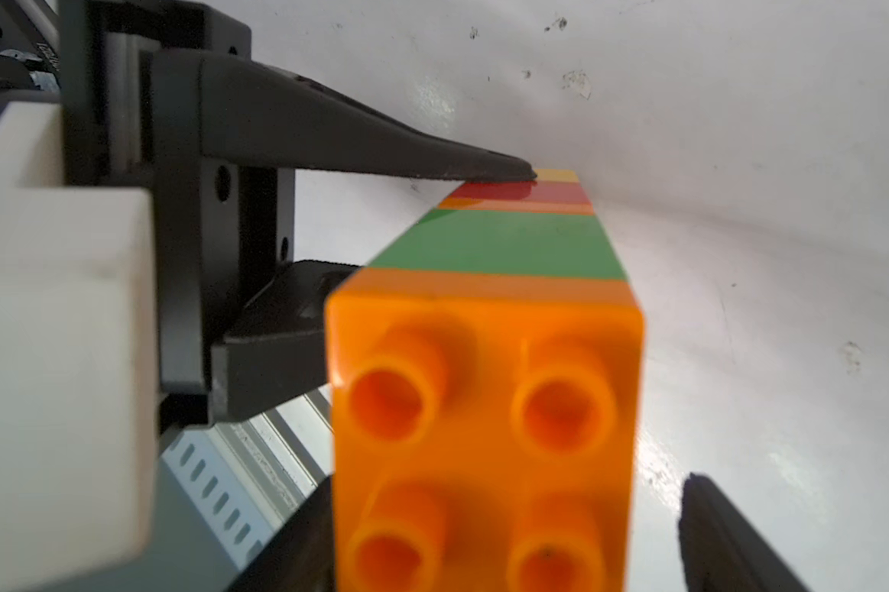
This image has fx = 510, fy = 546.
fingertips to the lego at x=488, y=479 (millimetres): 42
